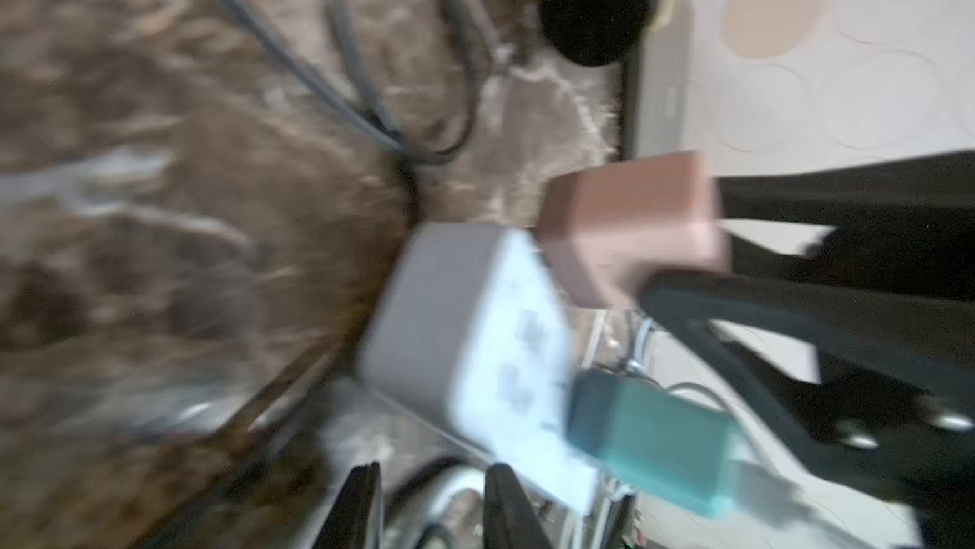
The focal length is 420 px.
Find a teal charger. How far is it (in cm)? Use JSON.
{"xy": [666, 443], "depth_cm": 12.4}
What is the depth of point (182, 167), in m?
0.065
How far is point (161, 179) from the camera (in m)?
0.063
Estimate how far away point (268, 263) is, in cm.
7.9
